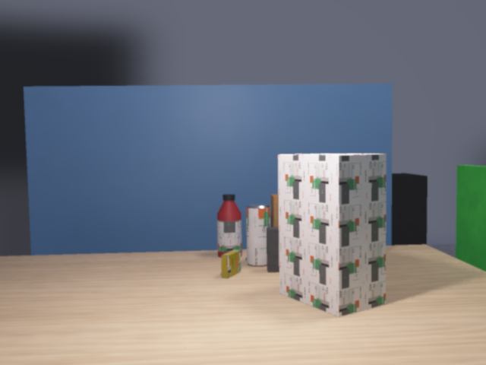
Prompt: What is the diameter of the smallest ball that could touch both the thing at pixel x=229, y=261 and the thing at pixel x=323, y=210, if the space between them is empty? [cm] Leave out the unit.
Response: 14.1

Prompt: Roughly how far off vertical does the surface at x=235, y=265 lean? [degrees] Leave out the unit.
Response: 0

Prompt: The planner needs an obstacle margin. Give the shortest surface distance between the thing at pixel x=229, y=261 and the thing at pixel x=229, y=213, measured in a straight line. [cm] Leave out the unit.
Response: 12.2

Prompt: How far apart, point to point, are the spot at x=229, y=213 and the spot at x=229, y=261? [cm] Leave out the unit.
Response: 19.1

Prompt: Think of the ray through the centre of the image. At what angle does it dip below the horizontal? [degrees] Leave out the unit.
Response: 4

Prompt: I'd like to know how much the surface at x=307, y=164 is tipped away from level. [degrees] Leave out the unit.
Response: 90

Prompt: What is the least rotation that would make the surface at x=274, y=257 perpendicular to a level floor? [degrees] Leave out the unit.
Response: 0

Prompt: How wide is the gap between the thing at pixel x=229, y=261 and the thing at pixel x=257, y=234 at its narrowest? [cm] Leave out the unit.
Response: 4.8

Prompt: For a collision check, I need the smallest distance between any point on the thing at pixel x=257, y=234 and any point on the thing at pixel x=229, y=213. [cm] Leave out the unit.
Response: 5.9

